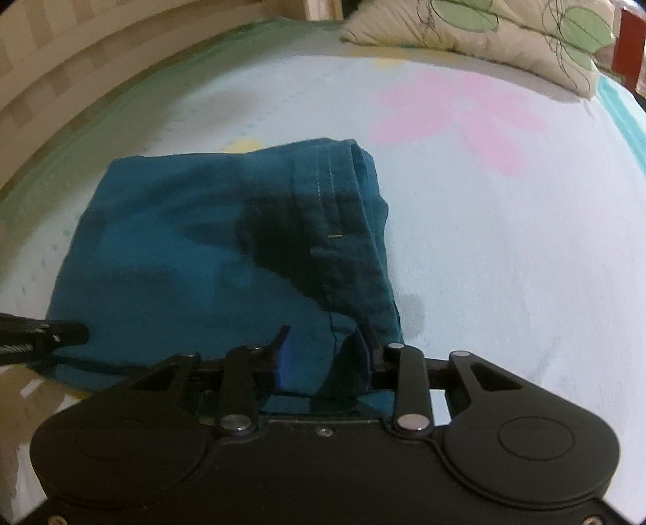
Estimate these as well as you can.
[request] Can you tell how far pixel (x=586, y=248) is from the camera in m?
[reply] The estimated depth of pixel (x=586, y=248) from the camera is 0.171 meters.
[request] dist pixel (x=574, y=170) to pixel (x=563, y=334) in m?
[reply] The segment joining pixel (x=574, y=170) and pixel (x=563, y=334) has a length of 0.207 meters.
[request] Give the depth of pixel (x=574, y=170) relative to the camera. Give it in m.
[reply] The camera is separated from pixel (x=574, y=170) by 0.225 meters.
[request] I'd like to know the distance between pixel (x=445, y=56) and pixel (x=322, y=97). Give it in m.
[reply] Going straight from pixel (x=445, y=56) to pixel (x=322, y=97) covers 0.293 meters.
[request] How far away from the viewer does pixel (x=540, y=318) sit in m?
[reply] The camera's distance to pixel (x=540, y=318) comes out to 0.147 meters.
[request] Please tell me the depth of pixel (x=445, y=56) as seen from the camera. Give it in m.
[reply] The camera is separated from pixel (x=445, y=56) by 0.413 meters.
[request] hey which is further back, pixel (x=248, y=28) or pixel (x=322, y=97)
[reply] In this photo, of pixel (x=248, y=28) and pixel (x=322, y=97), the more distant one is pixel (x=248, y=28).
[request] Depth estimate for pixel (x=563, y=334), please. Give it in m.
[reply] The estimated depth of pixel (x=563, y=334) from the camera is 0.138 meters.
